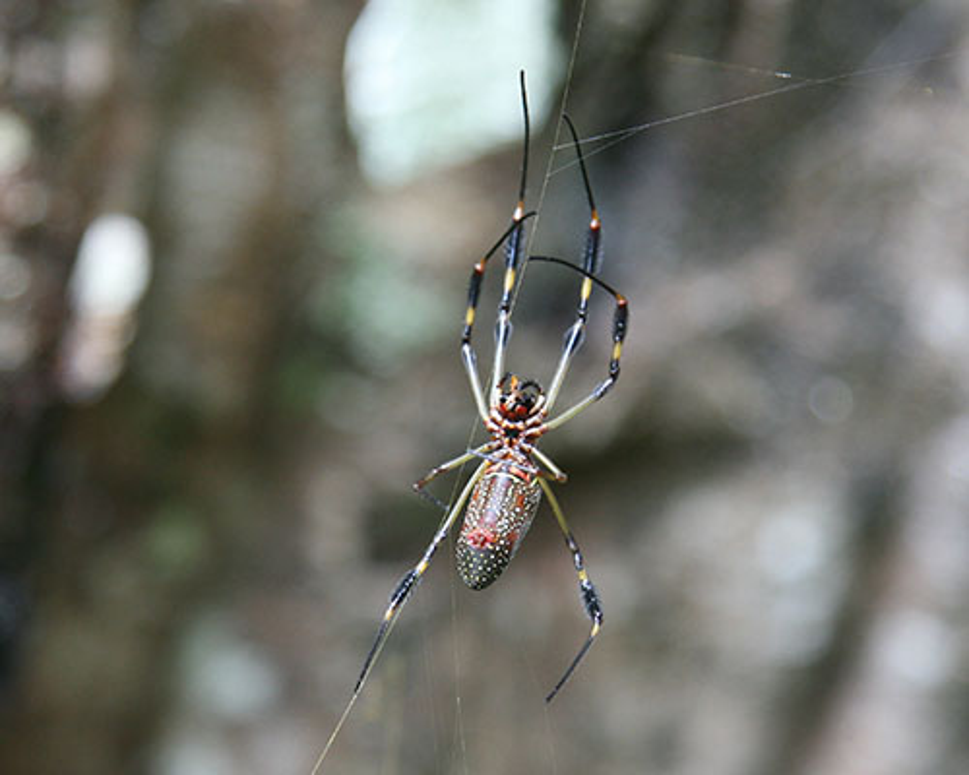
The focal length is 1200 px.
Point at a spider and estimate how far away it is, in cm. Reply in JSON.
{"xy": [512, 429], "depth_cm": 16.8}
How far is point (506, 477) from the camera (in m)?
0.162
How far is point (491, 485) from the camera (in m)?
0.162
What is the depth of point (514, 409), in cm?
16.7
